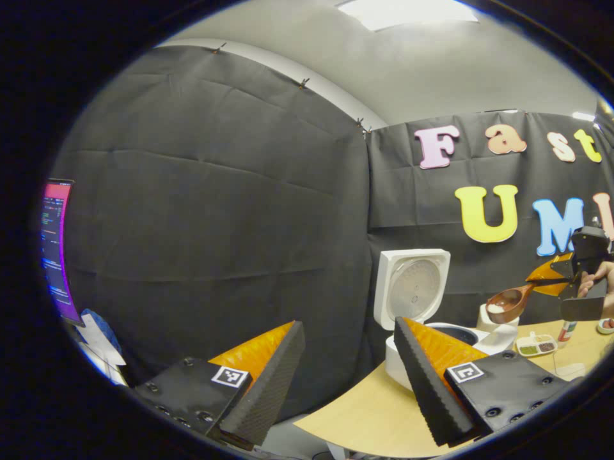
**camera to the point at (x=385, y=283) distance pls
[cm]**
47.4 centimetres

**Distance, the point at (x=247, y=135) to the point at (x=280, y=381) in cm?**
86.0 centimetres

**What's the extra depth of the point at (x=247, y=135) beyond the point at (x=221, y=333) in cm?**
11.9 centimetres

